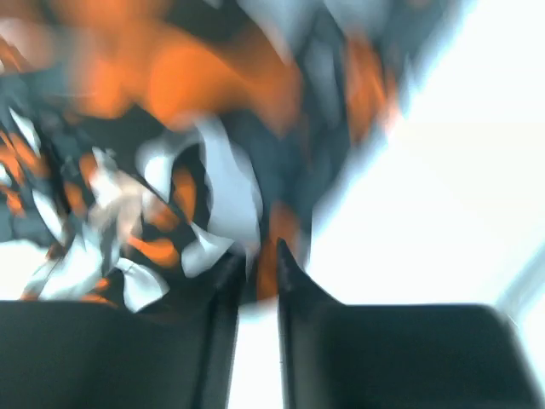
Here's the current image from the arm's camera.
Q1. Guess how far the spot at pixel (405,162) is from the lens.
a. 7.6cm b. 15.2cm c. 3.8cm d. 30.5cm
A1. d.

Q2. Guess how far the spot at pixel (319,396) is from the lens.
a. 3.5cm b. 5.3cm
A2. a.

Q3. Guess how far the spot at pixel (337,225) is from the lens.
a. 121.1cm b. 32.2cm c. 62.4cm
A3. b.

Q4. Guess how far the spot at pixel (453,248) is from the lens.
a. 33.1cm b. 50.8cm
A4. a.

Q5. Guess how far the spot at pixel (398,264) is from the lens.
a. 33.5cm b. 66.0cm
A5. a.

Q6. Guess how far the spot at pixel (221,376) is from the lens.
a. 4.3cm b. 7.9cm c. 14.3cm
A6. b.

